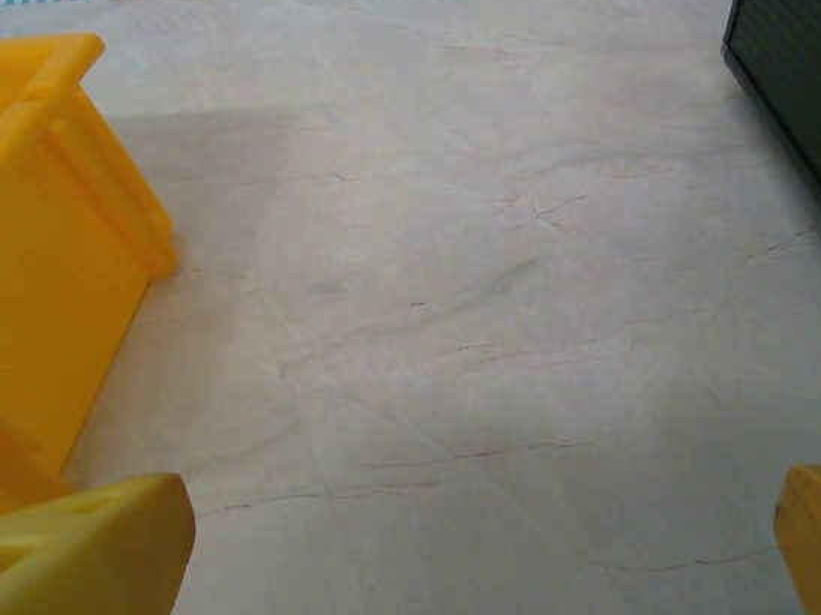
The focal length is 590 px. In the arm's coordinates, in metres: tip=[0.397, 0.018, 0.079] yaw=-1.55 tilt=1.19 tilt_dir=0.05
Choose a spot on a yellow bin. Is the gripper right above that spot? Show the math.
Yellow bin: at (84, 227)
Where the gripper would land: (499, 607)
Offset right in the image ≈ -0.123 m
Offset up in the image ≈ 0.097 m
Image right, in the arm's axes = (cos(yaw), sin(yaw)) = (cos(-1.55), sin(-1.55)) = (0.021, -1.000)
Image up, in the arm's axes = (-sin(yaw), cos(yaw)) = (1.000, 0.021)
Move = offset right × image right + offset up × image up = -0.123 × (0.021, -1.000) + 0.097 × (1.000, 0.021) = (0.094, 0.125) m
Target = tip + move = (0.397, 0.018) + (0.094, 0.125) = (0.491, 0.143) m
Length of the move = √(0.094² + 0.125²) = 0.156 m
Lined up (within 0.02 m)? 0.156 ≥ 0.02, so no
